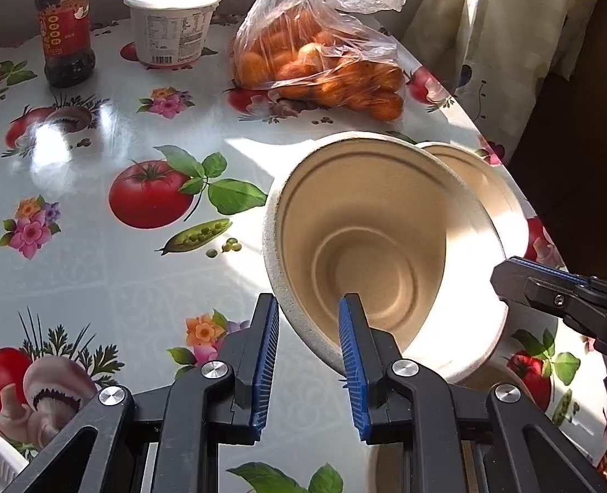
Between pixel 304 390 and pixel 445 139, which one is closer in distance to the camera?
pixel 304 390

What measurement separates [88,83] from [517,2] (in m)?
0.62

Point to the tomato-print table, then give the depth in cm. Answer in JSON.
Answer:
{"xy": [87, 190], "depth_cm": 23.0}

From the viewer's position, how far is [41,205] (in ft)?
0.69

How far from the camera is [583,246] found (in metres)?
0.74

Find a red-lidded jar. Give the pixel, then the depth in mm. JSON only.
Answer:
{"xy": [64, 24], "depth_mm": 225}

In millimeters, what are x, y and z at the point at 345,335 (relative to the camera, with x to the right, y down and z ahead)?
(13, 28, 105)

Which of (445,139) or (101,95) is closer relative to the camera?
(101,95)

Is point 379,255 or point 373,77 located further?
point 373,77

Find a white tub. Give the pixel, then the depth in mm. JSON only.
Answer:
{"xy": [172, 21], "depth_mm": 284}

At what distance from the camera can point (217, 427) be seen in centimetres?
7.0

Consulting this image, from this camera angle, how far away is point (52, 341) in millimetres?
169

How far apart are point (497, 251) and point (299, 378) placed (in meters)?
0.14

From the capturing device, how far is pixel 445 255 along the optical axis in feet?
0.60

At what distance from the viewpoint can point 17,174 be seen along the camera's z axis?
0.711 ft

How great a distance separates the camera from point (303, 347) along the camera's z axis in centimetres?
21.4

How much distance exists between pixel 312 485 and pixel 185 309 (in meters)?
0.14

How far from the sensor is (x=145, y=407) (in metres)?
0.07

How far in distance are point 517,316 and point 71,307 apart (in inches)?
14.32

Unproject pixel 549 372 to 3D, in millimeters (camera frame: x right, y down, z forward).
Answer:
(230, 125, 243)

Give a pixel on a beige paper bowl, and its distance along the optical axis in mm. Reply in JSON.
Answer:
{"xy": [374, 245], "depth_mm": 192}
